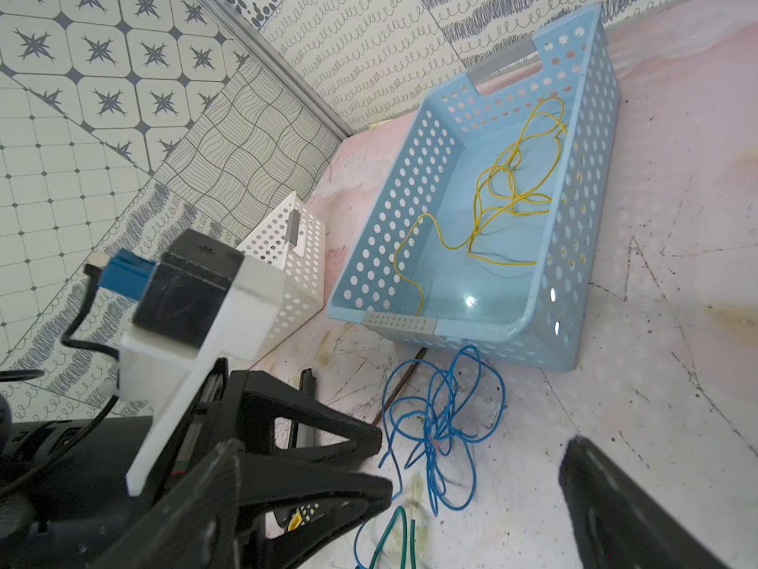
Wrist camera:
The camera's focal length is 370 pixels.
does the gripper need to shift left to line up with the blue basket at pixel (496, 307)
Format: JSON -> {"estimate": false}
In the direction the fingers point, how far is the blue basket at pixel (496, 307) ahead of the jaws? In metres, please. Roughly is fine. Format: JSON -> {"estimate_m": 0.20}
